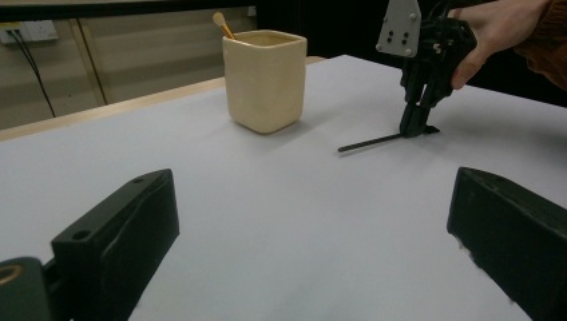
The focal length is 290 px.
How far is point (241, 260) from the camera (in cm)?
21.6
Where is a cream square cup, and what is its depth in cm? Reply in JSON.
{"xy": [265, 56], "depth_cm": 31.4}
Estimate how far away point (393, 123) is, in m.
0.414
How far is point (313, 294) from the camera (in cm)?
19.4
